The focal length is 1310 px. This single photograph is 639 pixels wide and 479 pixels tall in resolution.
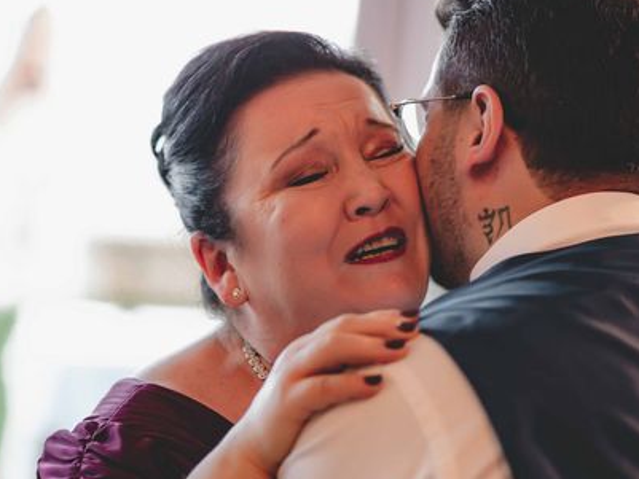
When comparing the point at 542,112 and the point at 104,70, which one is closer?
the point at 542,112

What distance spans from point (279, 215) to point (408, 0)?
717mm

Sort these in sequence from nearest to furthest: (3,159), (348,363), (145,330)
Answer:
1. (348,363)
2. (3,159)
3. (145,330)

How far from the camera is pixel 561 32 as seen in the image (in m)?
1.27

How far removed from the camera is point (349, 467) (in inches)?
40.1

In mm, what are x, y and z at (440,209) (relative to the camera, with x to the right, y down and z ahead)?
(129, -32, 1391)

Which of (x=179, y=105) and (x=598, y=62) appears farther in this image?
(x=179, y=105)

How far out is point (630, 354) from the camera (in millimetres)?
1048

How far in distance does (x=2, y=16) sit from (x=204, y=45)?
0.96ft

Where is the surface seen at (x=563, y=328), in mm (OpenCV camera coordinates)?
(195, 71, 1045)

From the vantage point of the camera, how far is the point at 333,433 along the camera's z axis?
1040mm

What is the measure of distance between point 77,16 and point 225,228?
0.31 meters

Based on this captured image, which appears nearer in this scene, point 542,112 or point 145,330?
point 542,112

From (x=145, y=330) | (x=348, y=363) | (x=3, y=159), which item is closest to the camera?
(x=348, y=363)

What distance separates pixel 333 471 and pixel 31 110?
64 cm

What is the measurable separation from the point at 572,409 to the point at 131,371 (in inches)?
30.3

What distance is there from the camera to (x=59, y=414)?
152 cm

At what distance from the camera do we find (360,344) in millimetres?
1060

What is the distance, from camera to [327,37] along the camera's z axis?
1.81 metres

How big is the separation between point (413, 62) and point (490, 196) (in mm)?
846

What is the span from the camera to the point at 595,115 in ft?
4.09

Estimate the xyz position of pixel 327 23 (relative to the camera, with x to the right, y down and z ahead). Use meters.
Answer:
(0.01, -0.31, 1.88)

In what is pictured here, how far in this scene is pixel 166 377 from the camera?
162 cm
